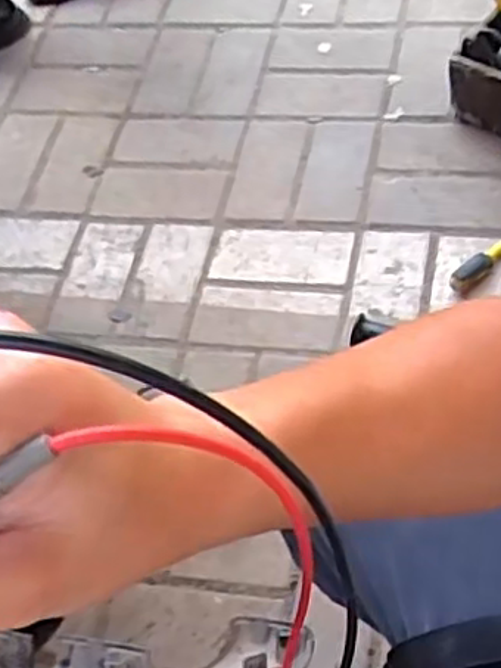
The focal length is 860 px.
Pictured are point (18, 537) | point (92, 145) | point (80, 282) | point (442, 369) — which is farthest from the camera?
point (92, 145)

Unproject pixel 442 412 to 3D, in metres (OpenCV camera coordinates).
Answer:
(0.076, 0.031, 0.332)

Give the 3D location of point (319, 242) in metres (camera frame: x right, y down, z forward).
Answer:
(0.093, -0.119, 1.146)

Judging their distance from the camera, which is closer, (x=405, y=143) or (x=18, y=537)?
(x=18, y=537)

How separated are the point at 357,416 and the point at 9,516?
0.13m

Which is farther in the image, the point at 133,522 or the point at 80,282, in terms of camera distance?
the point at 80,282

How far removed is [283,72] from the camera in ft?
4.41

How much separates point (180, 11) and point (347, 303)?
2.189 ft

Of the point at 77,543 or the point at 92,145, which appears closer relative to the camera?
the point at 77,543

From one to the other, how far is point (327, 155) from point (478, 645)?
0.84m

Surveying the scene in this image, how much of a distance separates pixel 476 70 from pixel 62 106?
62.7cm

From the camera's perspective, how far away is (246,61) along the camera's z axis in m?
1.37

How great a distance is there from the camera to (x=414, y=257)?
1.10m

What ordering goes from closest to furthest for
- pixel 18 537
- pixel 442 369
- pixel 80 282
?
pixel 18 537
pixel 442 369
pixel 80 282

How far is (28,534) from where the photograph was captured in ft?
0.69

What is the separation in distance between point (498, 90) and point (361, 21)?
1.160 feet

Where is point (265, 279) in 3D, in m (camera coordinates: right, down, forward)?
(0.023, -0.069, 1.135)

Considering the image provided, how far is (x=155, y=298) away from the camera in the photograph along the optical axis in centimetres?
115.1

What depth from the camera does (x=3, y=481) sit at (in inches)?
7.90

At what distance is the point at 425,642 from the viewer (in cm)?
54.7

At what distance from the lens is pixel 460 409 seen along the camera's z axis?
339 mm

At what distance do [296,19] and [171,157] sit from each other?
32.4 centimetres

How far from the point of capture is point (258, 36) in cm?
140.3
